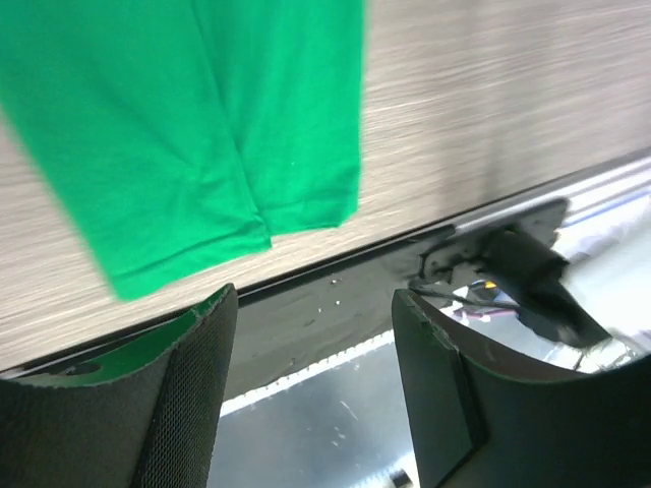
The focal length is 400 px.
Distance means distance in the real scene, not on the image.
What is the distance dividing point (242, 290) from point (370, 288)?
0.12m

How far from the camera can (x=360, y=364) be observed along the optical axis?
0.44m

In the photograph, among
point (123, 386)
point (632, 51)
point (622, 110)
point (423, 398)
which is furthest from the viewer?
point (622, 110)

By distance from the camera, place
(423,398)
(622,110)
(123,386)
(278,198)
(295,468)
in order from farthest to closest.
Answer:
(295,468)
(622,110)
(278,198)
(423,398)
(123,386)

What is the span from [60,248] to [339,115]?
0.19 meters

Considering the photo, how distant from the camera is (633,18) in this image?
33.3 cm

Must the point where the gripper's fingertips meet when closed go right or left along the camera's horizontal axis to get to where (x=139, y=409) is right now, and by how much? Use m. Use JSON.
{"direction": "left", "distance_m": 0.029}

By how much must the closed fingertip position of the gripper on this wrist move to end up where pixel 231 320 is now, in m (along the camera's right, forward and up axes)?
(-0.030, -0.009, -0.008)

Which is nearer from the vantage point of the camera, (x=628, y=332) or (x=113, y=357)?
(x=113, y=357)

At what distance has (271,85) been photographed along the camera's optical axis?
0.753 ft

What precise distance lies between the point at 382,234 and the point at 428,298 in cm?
11.5

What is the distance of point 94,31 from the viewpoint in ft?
0.59

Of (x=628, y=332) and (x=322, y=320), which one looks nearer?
(x=628, y=332)

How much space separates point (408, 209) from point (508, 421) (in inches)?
11.40

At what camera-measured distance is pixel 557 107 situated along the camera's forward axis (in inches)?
13.85

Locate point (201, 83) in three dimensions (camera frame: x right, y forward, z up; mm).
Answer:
(-66, 212, 87)

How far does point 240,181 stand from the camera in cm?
24.9

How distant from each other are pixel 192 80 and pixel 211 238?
0.10 m

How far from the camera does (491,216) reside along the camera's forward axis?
39.4cm

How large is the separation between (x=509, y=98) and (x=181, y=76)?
0.25 meters

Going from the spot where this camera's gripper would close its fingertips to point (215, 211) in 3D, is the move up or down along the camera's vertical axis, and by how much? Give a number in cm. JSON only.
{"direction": "up", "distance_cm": 4.0}

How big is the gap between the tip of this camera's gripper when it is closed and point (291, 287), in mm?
183

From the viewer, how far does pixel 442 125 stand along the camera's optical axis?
1.003 feet

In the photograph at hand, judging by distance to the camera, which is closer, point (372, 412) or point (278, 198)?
point (278, 198)

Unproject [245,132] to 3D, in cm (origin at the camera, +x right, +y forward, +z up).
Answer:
(-4.8, 23.7, 6.8)

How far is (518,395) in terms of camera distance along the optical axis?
57 millimetres

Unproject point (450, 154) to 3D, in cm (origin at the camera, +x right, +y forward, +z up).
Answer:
(10.1, 32.6, 7.5)
